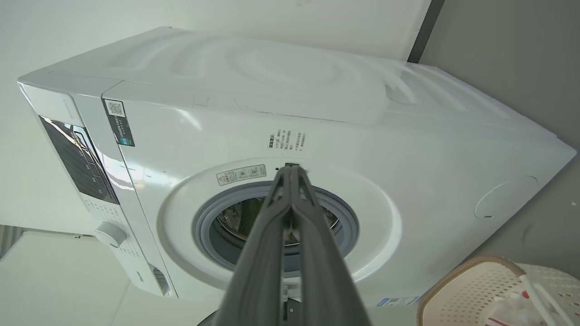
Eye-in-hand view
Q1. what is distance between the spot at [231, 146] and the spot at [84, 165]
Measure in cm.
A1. They're about 23.7 cm apart.

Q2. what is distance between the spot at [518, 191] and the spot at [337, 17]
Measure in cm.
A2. They're about 68.2 cm apart.

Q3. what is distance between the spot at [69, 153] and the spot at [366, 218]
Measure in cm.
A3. They're about 50.8 cm apart.

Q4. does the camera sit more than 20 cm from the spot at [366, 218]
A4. yes

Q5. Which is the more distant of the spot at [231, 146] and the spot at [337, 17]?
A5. the spot at [337, 17]

